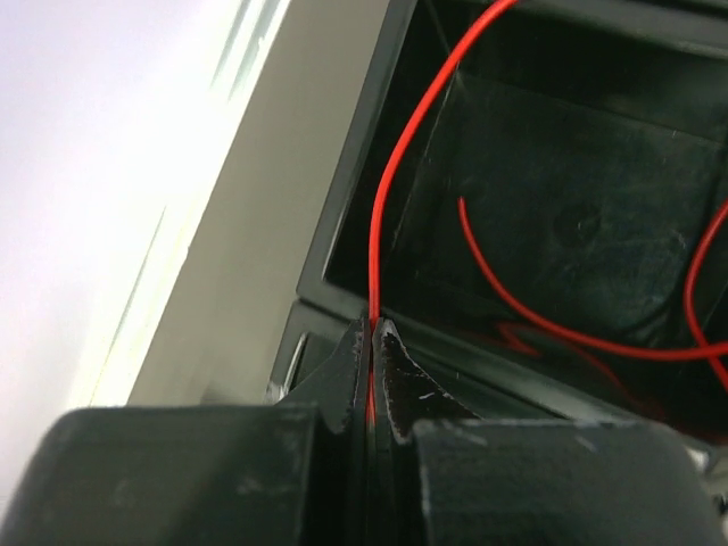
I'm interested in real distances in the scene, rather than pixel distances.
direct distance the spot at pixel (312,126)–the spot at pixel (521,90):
10.7 cm.
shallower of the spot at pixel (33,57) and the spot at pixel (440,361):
The spot at pixel (440,361).
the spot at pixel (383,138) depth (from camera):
15.6 cm.
